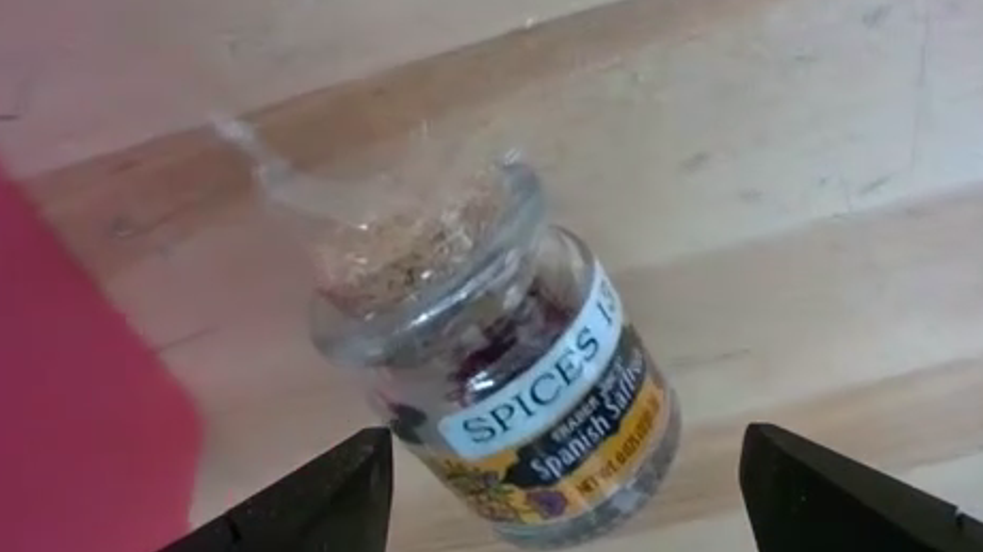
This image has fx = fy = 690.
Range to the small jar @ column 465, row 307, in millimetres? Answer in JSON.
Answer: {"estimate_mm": 93}
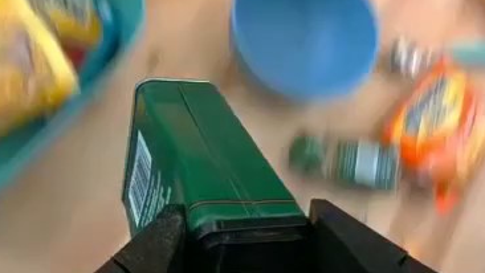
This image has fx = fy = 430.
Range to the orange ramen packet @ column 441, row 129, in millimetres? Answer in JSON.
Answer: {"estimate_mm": 453}
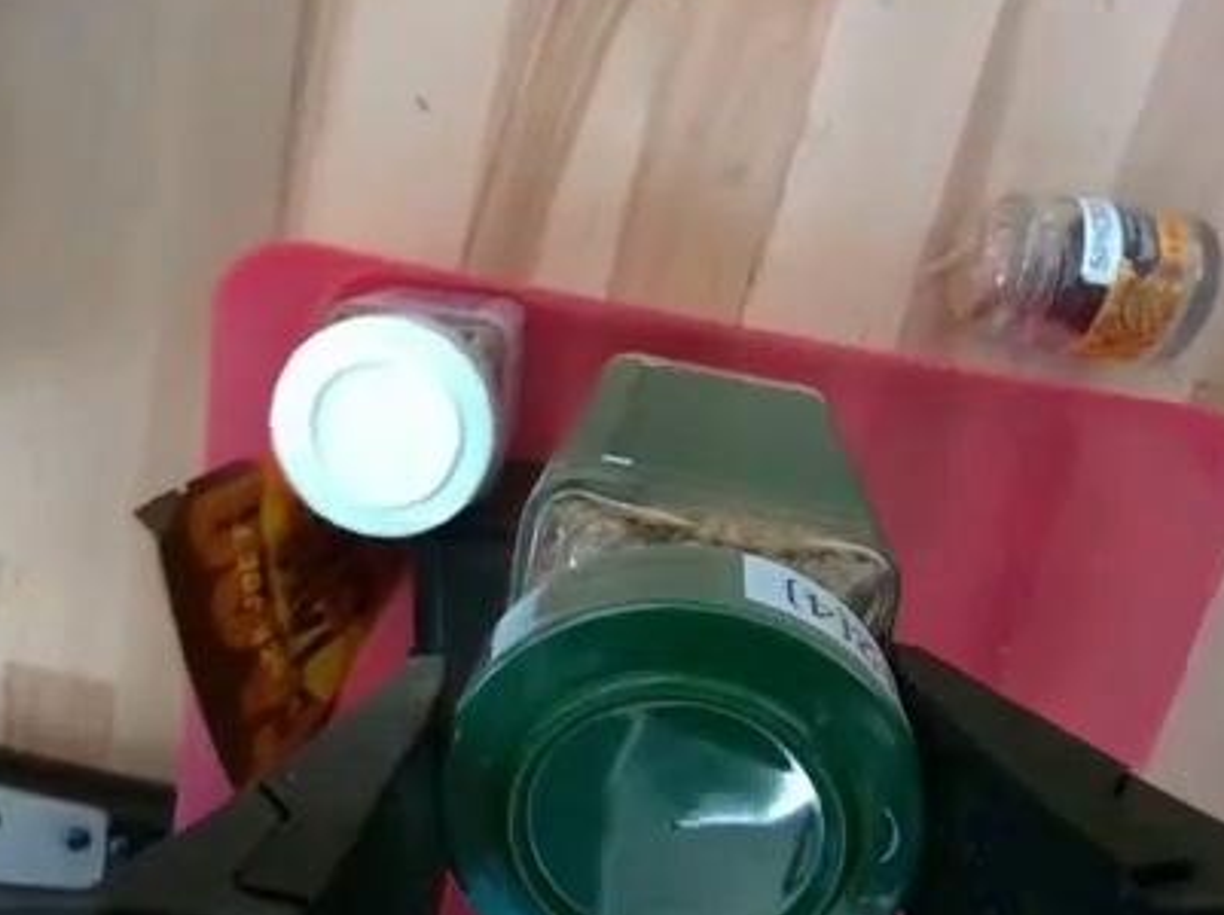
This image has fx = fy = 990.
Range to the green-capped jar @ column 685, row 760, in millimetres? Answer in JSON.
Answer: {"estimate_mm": 84}
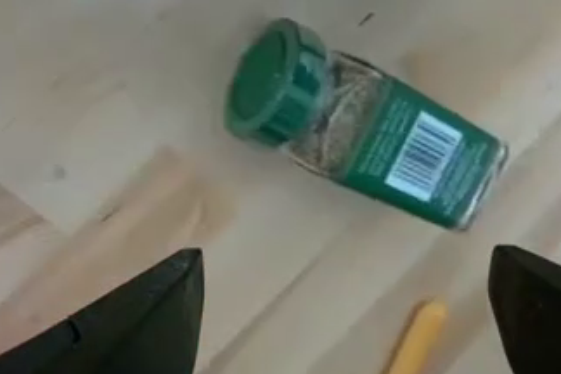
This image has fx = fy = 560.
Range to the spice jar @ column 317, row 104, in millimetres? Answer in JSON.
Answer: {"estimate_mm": 185}
